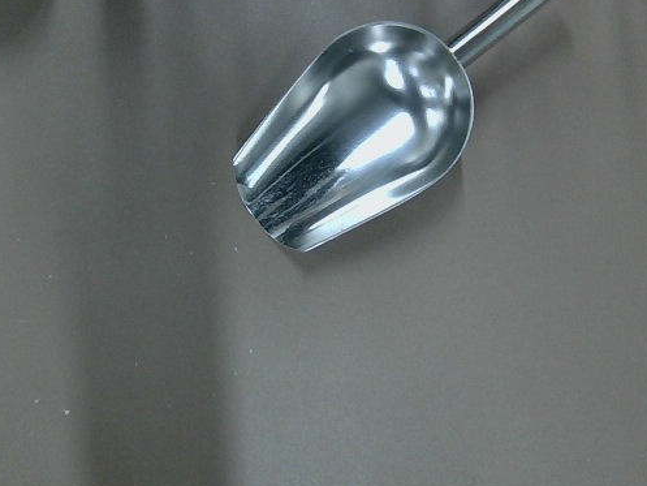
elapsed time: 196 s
What's the range from the camera to the metal scoop seen at (361, 137)? Roughly 13.4 inches from the viewpoint.
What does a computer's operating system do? An operating system manages the computer's hardware and lets other programs run on it.
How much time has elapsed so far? The elapsed time is 196 seconds.
Please give distance of point (361, 155) from the metal scoop seen at (361, 137). The distance is about 0.4 inches.
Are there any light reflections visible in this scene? Yes, there are bright reflections visible.
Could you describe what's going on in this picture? A shiny metal scoop lies on a plain, dull grey-brown surface, with its handle running out of view at the top. Bright reflections show inside its curved bowl, and a broad shadow darkens the left side of the surface. A few tiny pale specks are scattered about, and the rest of the surface is empty.
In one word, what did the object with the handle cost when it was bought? Unknown
